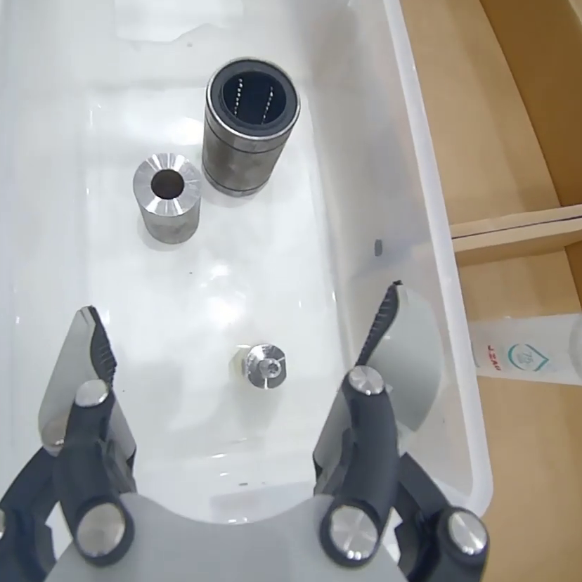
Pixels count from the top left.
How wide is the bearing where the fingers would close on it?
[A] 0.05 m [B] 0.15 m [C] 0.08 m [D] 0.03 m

[A] 0.05 m

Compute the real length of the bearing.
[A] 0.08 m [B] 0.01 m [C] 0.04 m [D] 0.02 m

[A] 0.08 m

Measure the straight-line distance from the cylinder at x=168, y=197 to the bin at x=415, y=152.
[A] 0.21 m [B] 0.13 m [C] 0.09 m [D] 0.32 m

[B] 0.13 m

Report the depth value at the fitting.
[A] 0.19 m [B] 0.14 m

[A] 0.19 m

